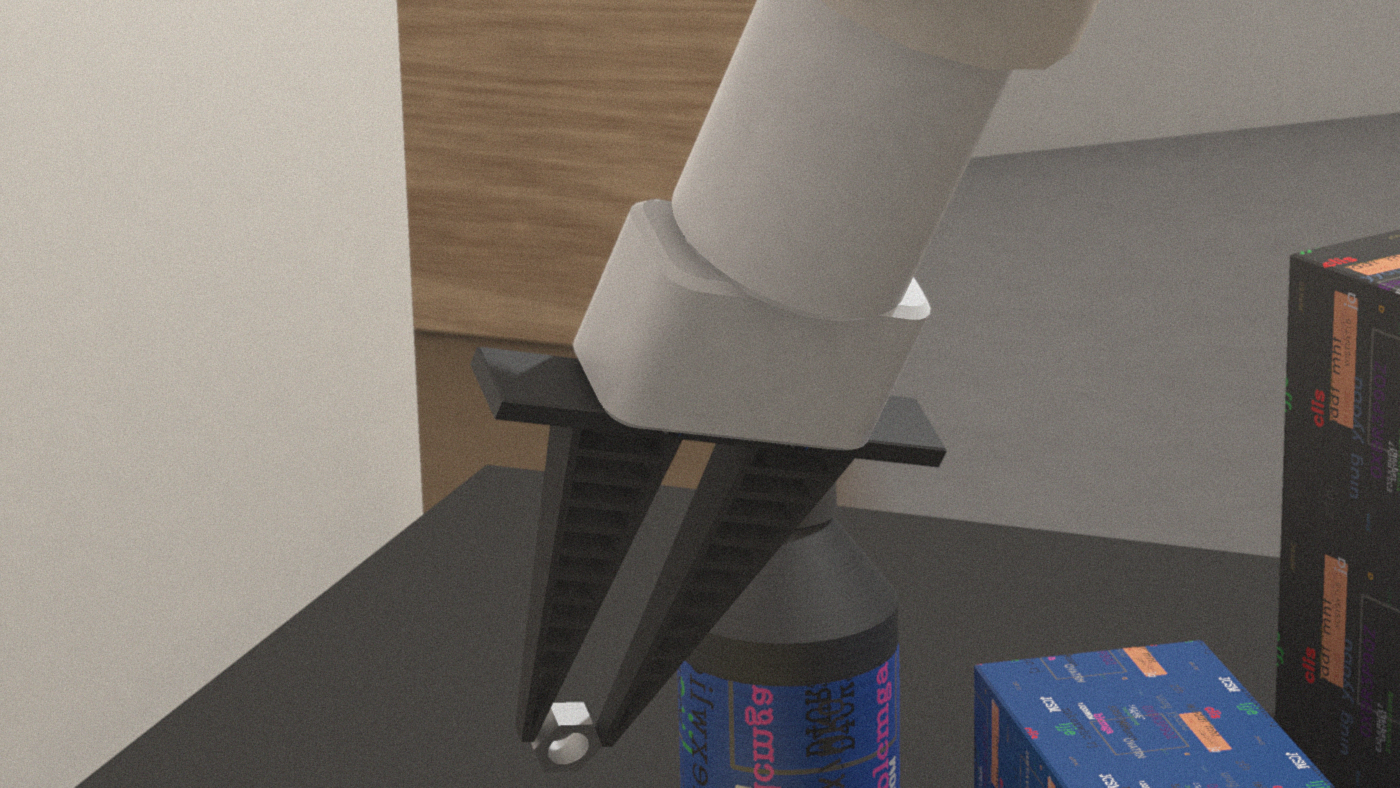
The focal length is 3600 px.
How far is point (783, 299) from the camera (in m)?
0.803
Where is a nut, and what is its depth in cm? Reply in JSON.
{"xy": [570, 747], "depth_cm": 91.0}
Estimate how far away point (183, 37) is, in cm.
126.0
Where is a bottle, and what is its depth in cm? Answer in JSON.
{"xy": [798, 673], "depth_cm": 103.2}
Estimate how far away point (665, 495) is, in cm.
141.2
